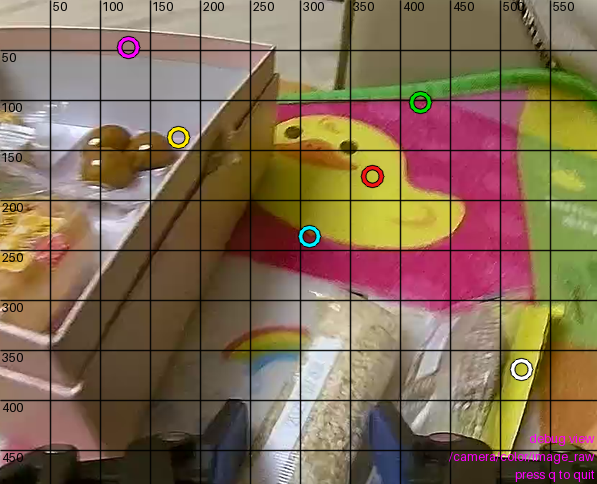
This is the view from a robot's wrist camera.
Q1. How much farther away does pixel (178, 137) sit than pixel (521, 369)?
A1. 4.7 inches

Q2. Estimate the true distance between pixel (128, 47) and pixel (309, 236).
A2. 5.7 inches

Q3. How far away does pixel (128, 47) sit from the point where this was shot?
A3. 10.6 inches

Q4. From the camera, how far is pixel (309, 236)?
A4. 10.0 inches

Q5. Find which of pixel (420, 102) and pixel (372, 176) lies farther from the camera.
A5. pixel (420, 102)

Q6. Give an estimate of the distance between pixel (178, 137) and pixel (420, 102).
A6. 7.0 inches

